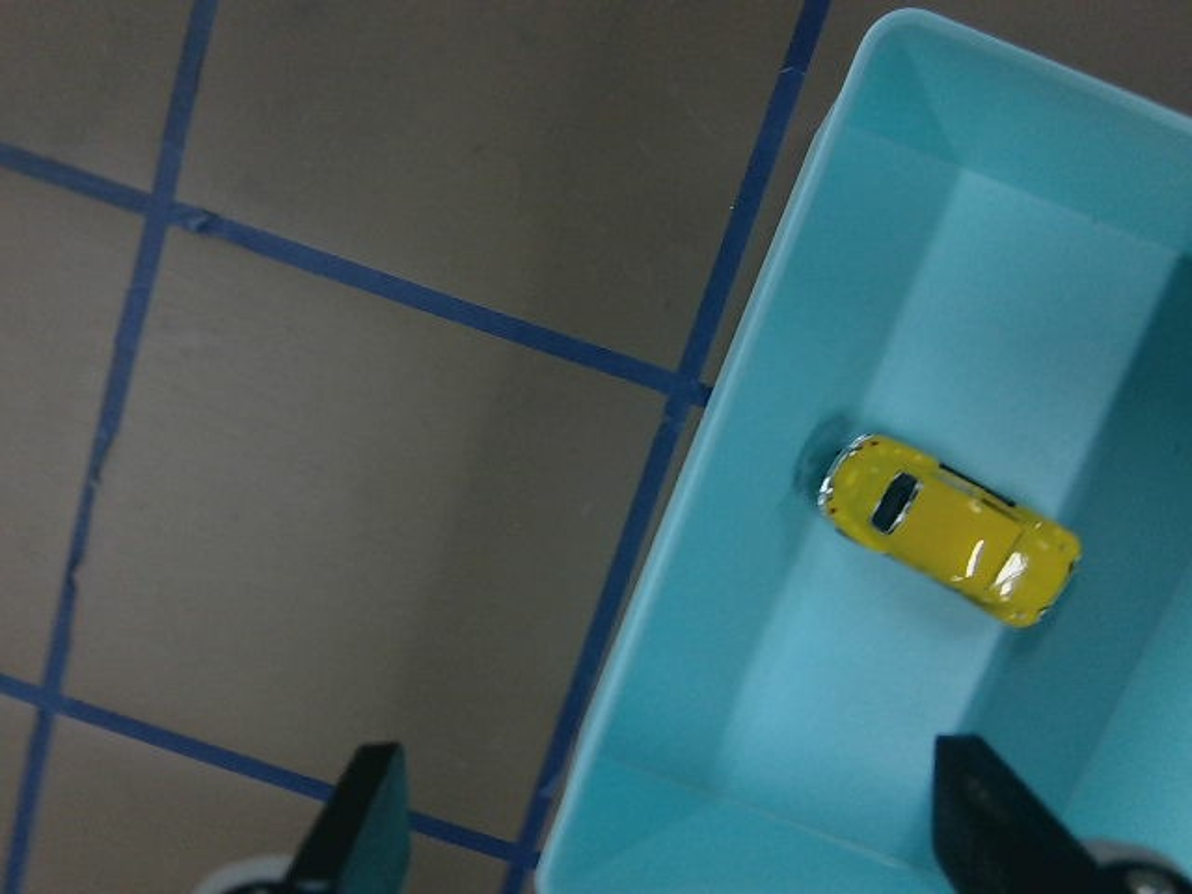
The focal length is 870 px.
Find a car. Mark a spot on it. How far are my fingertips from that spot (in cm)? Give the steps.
Where the fingertips would meet: pixel (663, 759), depth ≈ 16.0 cm
Car: pixel (891, 498), depth ≈ 34.7 cm
Forward = object depth − fingertip depth = 34.7 − 16.0 = 18.7 cm
Right of the fingertips ≈ 10.5 cm
Down from the fingertips ≈ -3.7 cm
Distance = √(forward² + right² + down²) = √(18.7² + 10.5² + (-3.7)²) = 21.8 cm
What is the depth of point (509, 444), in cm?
38.5
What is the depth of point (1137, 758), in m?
0.38
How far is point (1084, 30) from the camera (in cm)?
34.4
